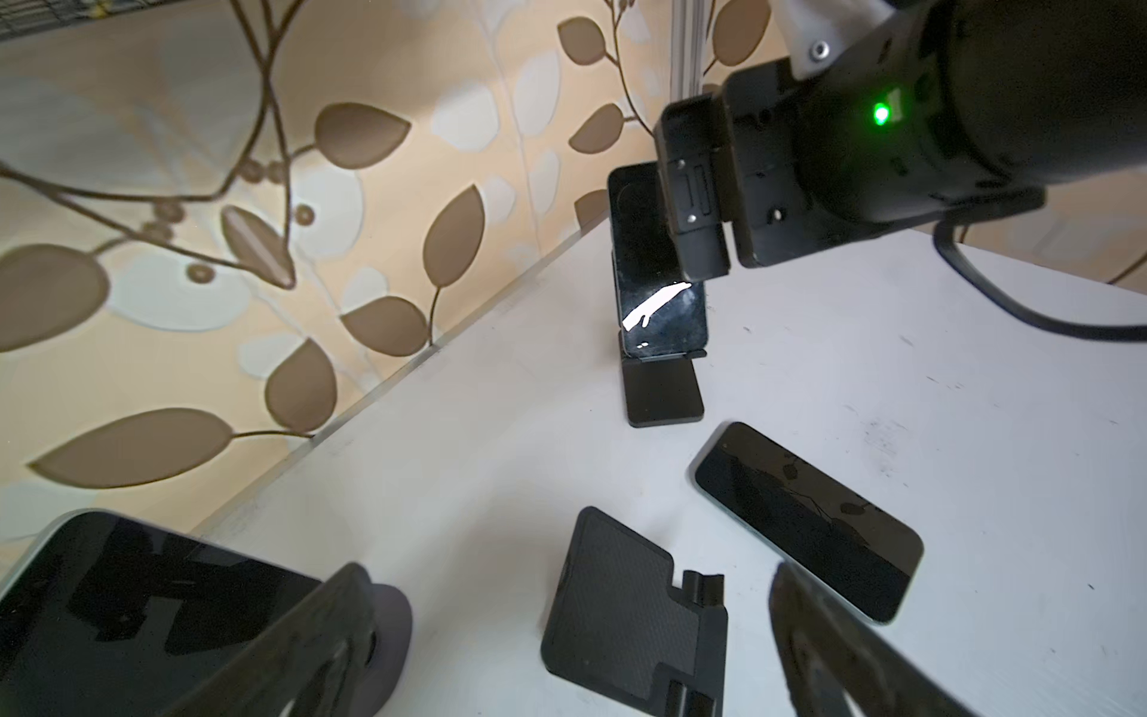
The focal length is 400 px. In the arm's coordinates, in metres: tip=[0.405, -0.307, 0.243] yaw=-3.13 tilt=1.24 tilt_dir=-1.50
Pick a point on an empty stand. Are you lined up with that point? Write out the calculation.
Empty stand: at (626, 608)
Going straight down, the gripper lands at: (612, 678)
Offset right in the picture ≈ 0.009 m
Offset up in the picture ≈ 0.027 m
Picture right, in the arm's axes = (cos(yaw), sin(yaw)) = (cos(-3.13), sin(-3.13)) = (-1.000, -0.012)
Picture up, in the arm's axes = (-sin(yaw), cos(yaw)) = (0.012, -1.000)
Move = offset right · picture right + offset up · picture up = 0.009 · (-1.000, -0.012) + 0.027 · (0.012, -1.000) = (-0.009, -0.027) m
Target = tip + move = (0.405, -0.307) + (-0.009, -0.027) = (0.396, -0.334) m
Length of the move = √((-0.009)² + (-0.027)²) = 0.028 m
Lined up (within 0.02 m)? 0.028 ≥ 0.02, so no
